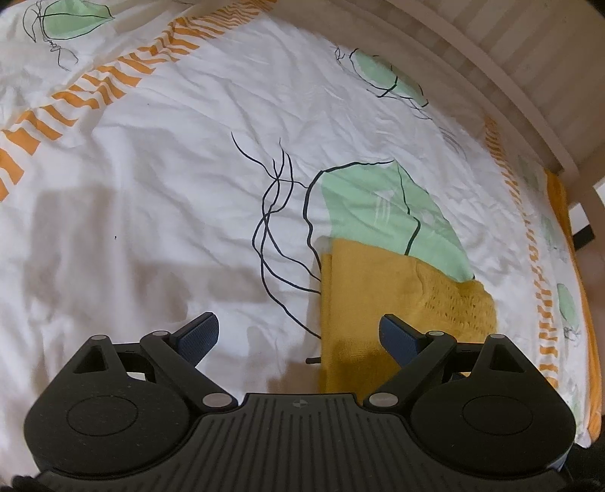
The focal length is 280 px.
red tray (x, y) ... red tray not found
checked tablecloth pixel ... no checked tablecloth in view
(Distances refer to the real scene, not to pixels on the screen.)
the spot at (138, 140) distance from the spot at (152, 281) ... 13.8 centimeters
